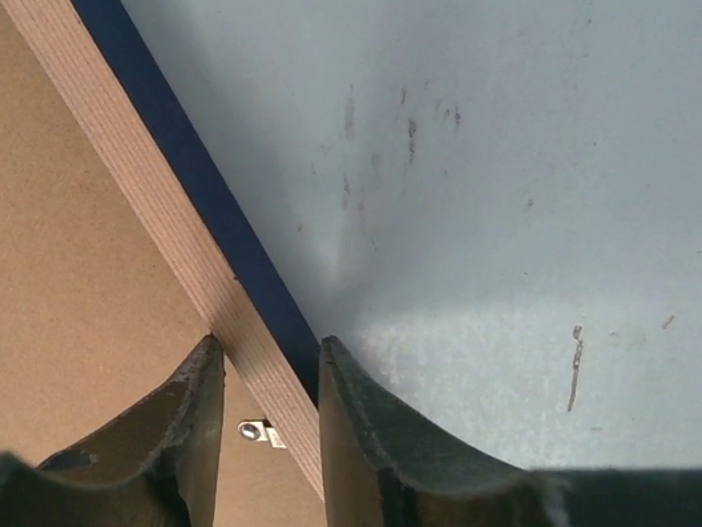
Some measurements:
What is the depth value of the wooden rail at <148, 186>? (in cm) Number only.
12.5
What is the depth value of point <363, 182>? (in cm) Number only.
13.3
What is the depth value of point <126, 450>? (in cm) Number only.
7.2
